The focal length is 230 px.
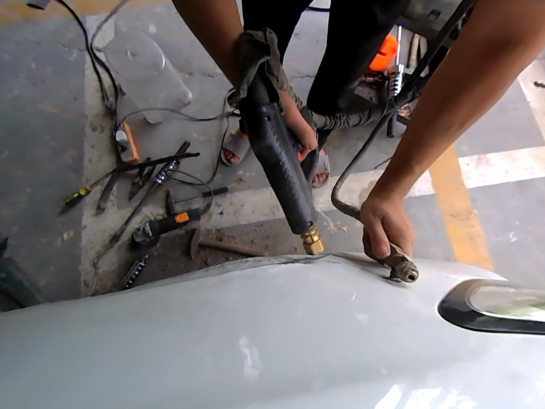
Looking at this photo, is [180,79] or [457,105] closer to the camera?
[457,105]

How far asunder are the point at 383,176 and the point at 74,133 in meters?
1.366

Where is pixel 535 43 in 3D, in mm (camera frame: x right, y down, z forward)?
(268, -164, 234)

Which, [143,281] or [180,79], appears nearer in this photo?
[143,281]

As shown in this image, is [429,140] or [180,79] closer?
[429,140]

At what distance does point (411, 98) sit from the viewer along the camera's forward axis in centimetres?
74.0

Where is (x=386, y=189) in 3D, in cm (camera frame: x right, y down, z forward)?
(17.1, -2.3, 34.7)

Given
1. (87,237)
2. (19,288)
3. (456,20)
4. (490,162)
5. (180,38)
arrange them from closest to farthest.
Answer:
(456,20), (19,288), (87,237), (490,162), (180,38)

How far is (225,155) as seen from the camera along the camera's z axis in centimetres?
104.7

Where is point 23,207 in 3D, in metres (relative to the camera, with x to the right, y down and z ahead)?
(-0.961, 0.011, 0.889)

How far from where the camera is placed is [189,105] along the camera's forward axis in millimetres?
1142

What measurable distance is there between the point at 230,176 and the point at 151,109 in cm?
49.0

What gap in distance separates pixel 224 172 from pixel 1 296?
2.715ft

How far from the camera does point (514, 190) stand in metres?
1.043

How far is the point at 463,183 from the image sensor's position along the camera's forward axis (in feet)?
3.373

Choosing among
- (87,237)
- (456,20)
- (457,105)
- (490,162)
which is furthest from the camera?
(490,162)

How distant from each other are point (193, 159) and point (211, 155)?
0.269 feet

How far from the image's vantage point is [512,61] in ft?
0.812

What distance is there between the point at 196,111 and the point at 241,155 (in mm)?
342

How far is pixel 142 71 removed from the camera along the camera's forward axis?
102.0 centimetres

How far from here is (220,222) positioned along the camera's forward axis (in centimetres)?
98.6

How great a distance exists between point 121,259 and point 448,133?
42.11 inches

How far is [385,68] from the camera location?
985mm
